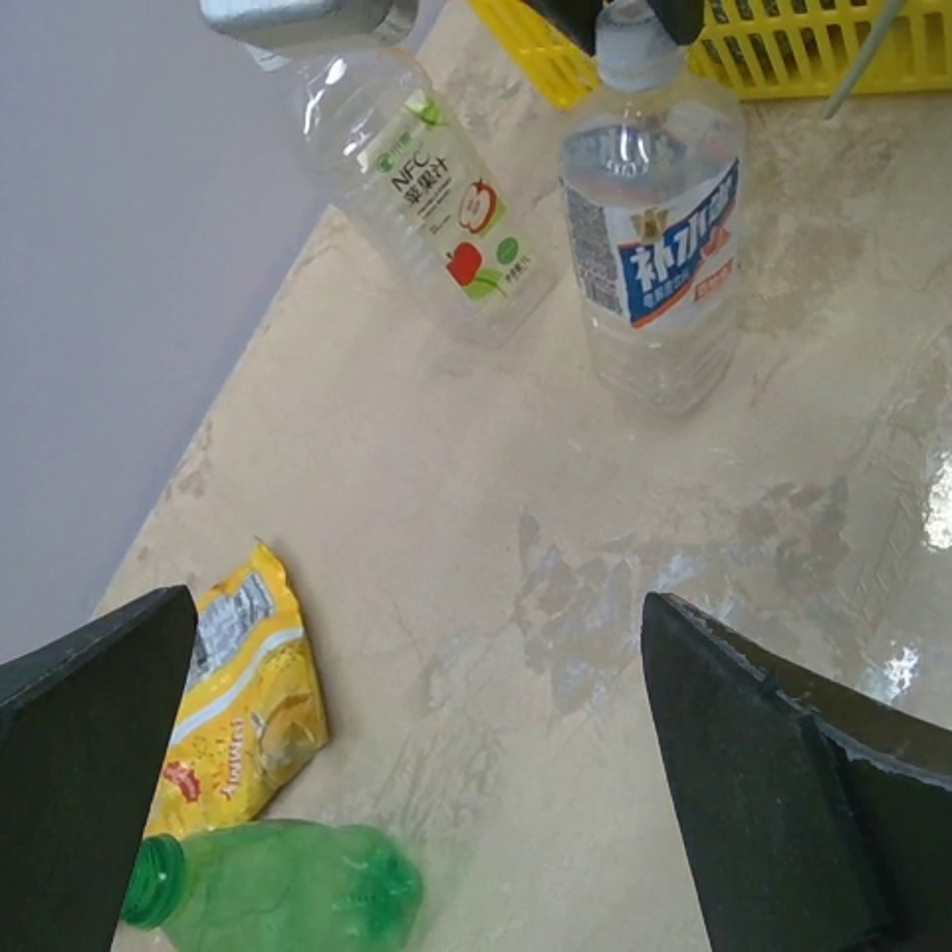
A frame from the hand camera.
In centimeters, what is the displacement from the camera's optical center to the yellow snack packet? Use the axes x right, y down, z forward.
(-12.5, 15.0, 46.2)
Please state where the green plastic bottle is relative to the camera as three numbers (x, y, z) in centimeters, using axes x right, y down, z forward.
(-7.3, 16.0, 30.5)
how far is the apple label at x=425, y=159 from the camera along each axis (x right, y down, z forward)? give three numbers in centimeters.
(-1.7, -17.4, 41.5)
